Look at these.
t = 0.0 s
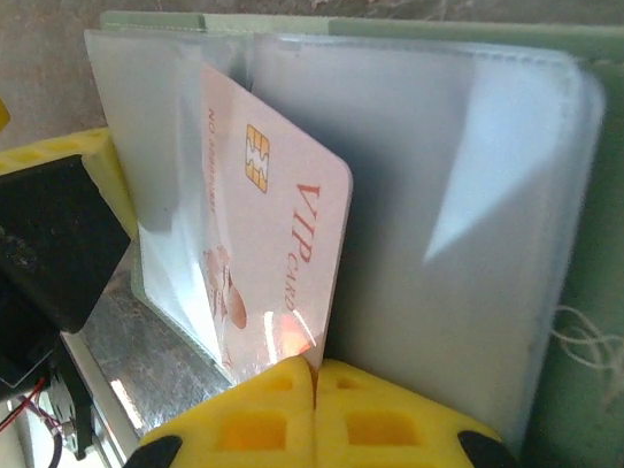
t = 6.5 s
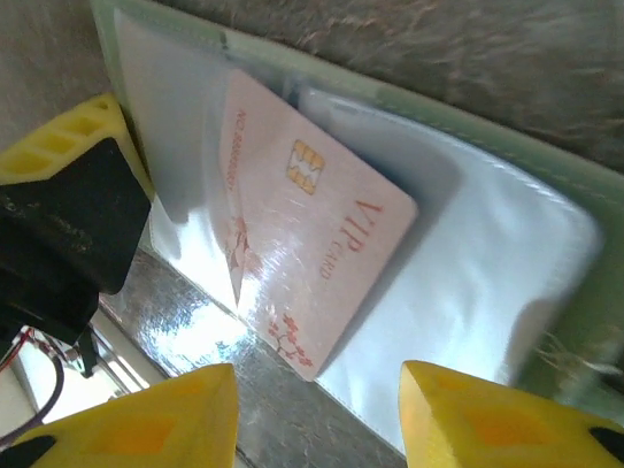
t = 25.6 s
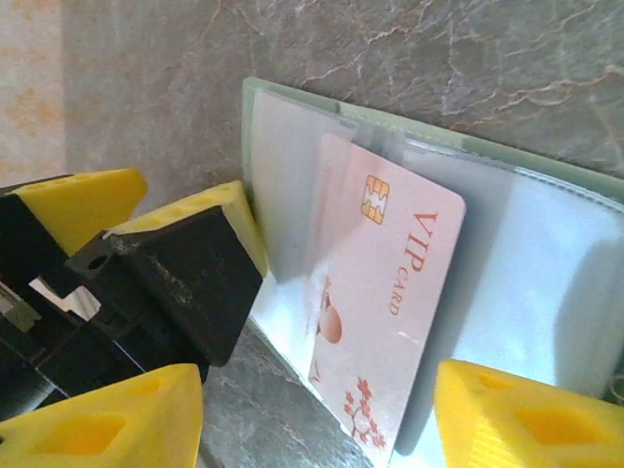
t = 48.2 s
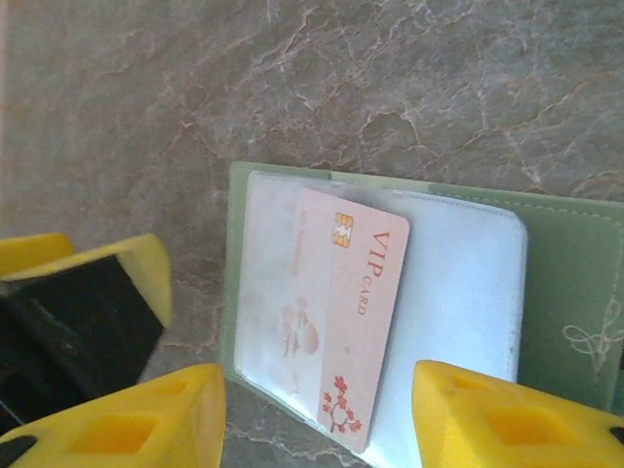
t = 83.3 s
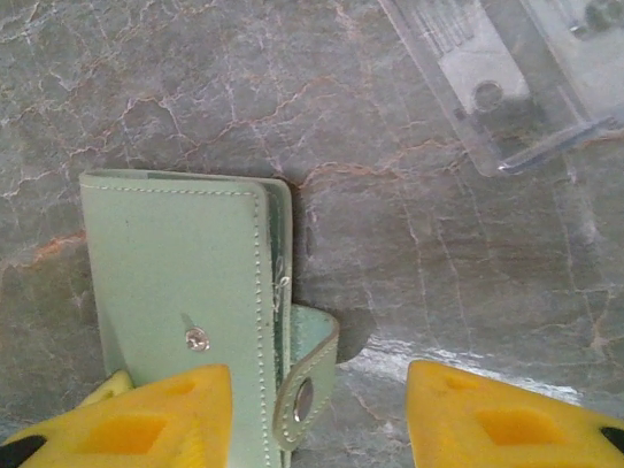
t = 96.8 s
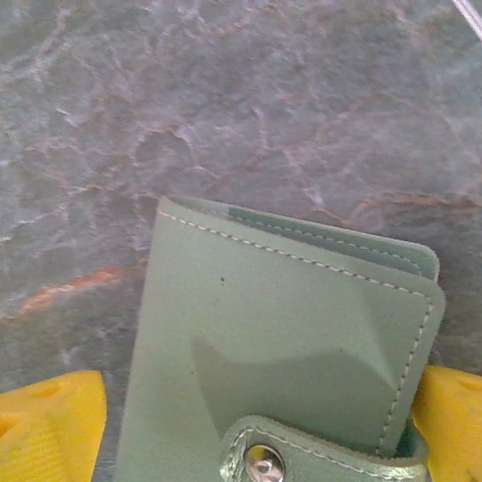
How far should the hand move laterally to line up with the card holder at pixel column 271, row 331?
right by 0.3 centimeters
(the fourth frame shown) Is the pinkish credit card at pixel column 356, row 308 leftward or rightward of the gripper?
right
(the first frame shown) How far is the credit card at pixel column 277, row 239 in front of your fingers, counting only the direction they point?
about 0.7 centimeters
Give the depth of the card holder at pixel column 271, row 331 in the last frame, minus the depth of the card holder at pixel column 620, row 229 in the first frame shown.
2.7 centimeters
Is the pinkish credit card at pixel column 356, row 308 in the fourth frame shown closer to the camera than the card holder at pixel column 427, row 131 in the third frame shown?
no
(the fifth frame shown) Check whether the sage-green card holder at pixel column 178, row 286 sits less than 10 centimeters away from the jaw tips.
yes
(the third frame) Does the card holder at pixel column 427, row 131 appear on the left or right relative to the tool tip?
right
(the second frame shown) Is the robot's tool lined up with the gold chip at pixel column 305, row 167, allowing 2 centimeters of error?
no
